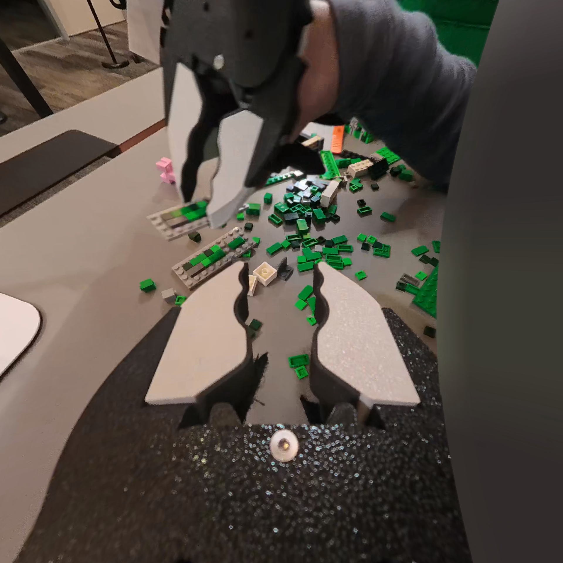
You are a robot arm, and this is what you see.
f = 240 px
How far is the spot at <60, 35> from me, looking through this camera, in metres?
Roughly 2.633 metres.
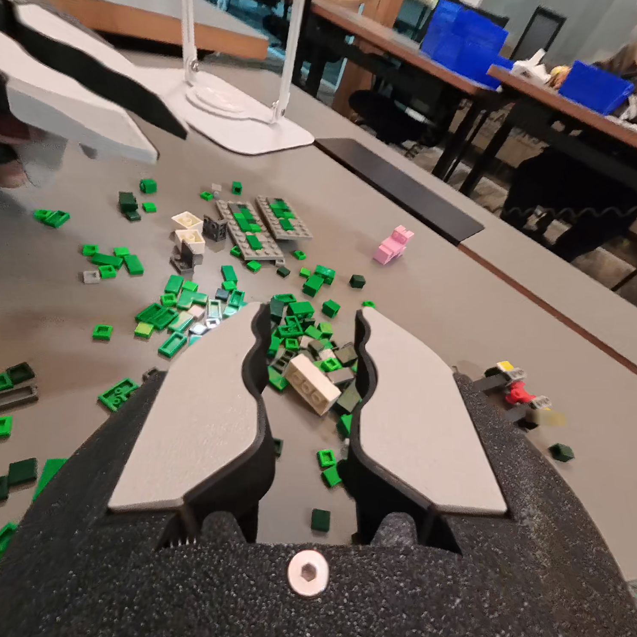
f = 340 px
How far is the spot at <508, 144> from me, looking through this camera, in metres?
Roughly 3.446 metres.
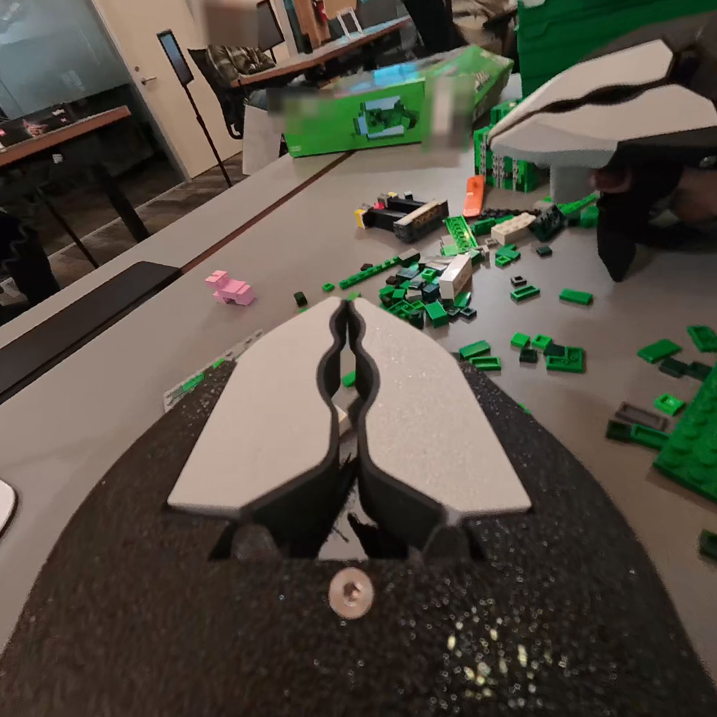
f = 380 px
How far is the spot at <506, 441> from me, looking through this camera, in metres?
Roughly 0.078 metres.
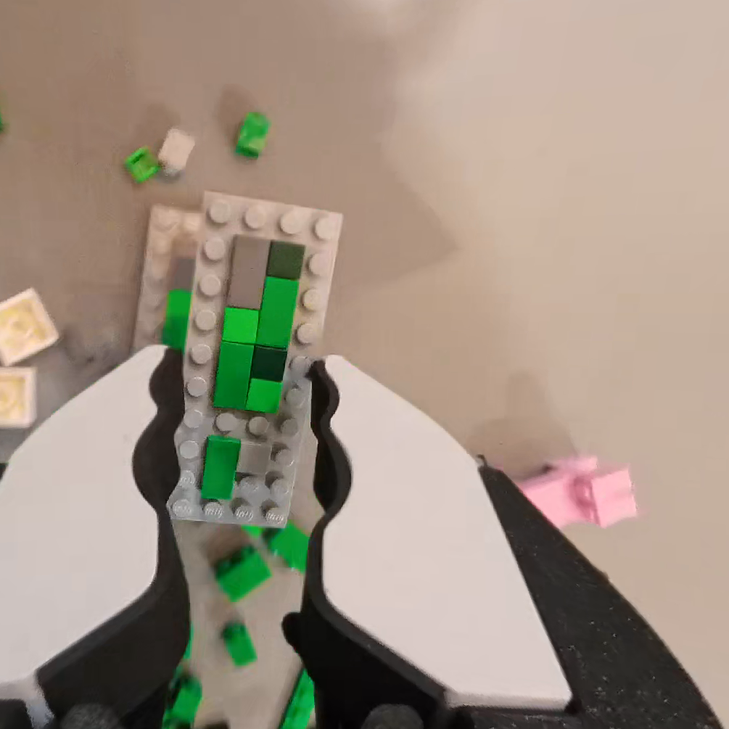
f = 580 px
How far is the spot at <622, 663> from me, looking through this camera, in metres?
Roughly 0.070 metres.
